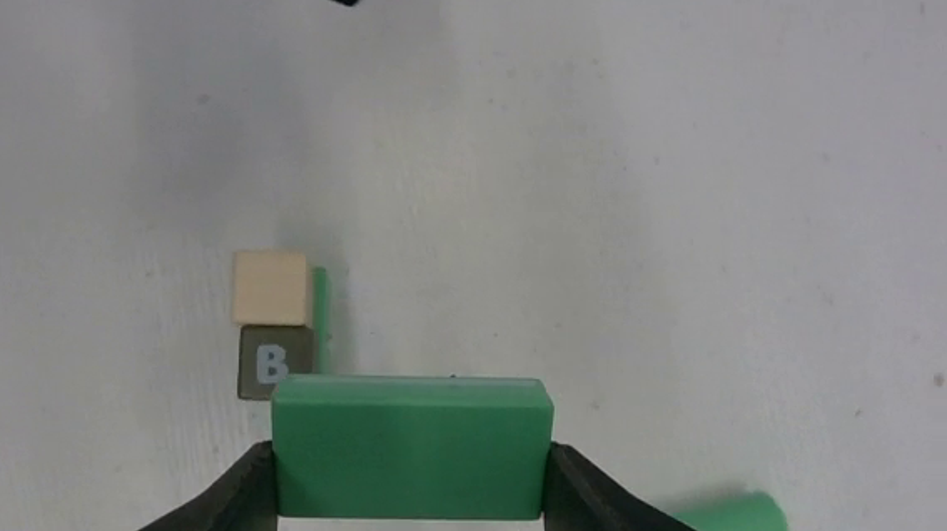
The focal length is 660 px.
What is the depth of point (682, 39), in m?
0.352
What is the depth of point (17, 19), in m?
0.324
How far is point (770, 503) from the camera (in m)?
0.306
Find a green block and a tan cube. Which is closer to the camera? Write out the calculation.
Green block: at (369, 448), depth ≈ 13.6 cm
Tan cube: at (273, 278), depth ≈ 26.2 cm
Comparison: 13.6 < 26.2
Closer to the camera: green block
